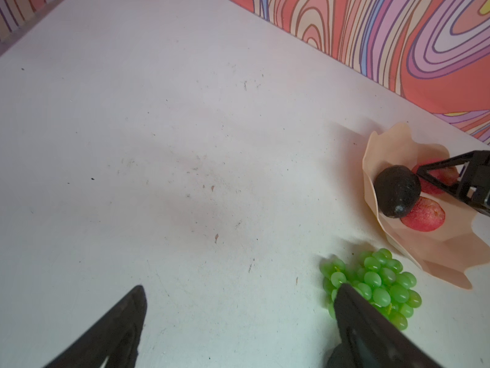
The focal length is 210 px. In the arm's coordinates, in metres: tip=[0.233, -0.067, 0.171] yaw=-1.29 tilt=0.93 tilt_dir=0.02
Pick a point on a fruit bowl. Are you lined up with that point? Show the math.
Fruit bowl: at (444, 251)
Going straight down, the gripper lands at: (189, 288)
Error right in the image ≈ 0.408 m
Error up in the image ≈ 0.046 m
Image right, in the arm's axes = (cos(yaw), sin(yaw)) = (cos(-1.29), sin(-1.29)) = (0.277, -0.961)
Image up, in the arm's axes = (-sin(yaw), cos(yaw)) = (0.961, 0.277)
Move = error right * image right + error up * image up = 0.408 * (0.277, -0.961) + 0.046 * (0.961, 0.277) = (0.157, -0.379) m
Goal = tip + move = (0.233, -0.067) + (0.157, -0.379) = (0.390, -0.446) m
Length of the move = sqrt(0.157^2 + (-0.379)^2) = 0.410 m
Lined up (within 0.02 m)? 0.410 >= 0.02, so no
